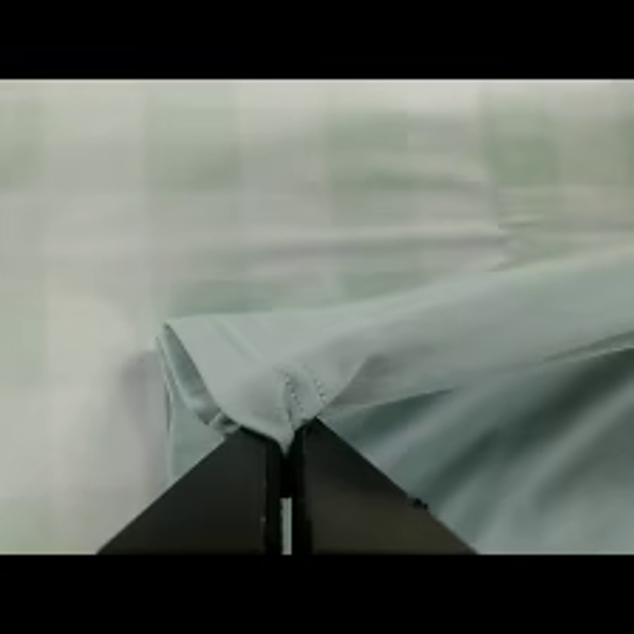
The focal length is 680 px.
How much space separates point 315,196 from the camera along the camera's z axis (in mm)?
286

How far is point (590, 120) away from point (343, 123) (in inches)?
4.99

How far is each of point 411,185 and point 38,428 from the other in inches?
7.18

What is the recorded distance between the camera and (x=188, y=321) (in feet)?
0.840

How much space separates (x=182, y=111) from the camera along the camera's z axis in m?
0.280

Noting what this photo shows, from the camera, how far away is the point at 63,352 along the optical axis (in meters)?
0.249

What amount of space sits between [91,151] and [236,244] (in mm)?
67

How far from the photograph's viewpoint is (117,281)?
259 mm

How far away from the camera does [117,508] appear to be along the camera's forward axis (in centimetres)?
24.3

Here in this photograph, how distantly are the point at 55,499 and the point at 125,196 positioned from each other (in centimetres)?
11.7

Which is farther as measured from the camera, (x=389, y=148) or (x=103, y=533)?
(x=389, y=148)

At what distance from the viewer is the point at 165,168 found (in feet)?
0.894

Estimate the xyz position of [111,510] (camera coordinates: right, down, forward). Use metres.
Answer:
(-0.065, 0.065, 0.243)

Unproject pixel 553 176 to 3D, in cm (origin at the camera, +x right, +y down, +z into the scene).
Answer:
(12.1, -7.1, 31.8)

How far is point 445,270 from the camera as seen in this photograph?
29.4 cm

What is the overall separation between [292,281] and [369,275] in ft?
0.109

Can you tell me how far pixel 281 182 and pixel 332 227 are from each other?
0.028 meters

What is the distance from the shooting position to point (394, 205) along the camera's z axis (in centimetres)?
29.4

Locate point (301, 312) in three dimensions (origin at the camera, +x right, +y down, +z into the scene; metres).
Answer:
(0.002, -0.006, 0.270)
